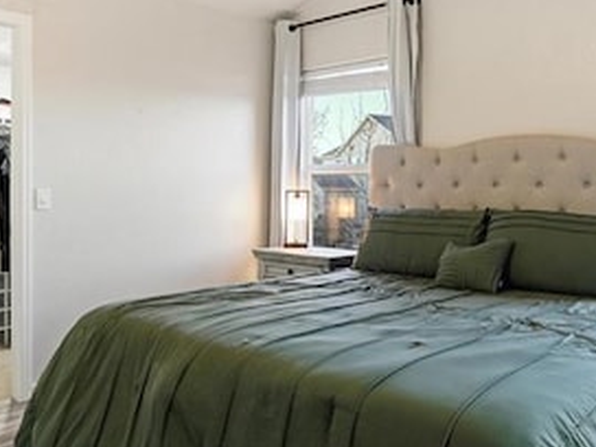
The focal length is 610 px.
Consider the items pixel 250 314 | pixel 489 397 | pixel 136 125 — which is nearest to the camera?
pixel 489 397

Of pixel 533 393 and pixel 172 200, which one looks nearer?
pixel 533 393

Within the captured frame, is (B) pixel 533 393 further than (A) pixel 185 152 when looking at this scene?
No

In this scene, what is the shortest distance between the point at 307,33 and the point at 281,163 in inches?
39.8

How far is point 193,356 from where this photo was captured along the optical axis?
1859 mm

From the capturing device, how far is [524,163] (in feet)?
11.0

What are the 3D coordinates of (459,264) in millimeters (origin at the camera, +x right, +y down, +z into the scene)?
(776, 194, 2865)

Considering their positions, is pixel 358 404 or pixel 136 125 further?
pixel 136 125

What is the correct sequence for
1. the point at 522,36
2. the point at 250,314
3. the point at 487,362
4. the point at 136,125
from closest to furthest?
the point at 487,362 → the point at 250,314 → the point at 522,36 → the point at 136,125

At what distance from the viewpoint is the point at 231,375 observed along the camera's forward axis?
171 cm

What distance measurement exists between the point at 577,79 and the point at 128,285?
9.88ft

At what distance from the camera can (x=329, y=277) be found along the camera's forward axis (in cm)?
317

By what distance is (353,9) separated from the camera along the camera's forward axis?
170 inches

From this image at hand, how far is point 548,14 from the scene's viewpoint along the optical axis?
3315 mm

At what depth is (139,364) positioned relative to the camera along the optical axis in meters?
2.06

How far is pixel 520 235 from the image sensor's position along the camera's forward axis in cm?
287

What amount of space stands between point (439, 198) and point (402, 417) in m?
2.57

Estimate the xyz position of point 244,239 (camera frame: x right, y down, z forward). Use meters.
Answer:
(-0.39, 0.12, 4.74)

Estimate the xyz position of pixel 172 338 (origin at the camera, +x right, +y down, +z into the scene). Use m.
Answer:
(-0.39, 0.36, 1.99)

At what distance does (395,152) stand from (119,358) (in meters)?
2.40

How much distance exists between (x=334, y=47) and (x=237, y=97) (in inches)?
32.0

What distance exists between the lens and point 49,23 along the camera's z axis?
3.68 metres

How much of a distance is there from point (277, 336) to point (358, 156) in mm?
2864
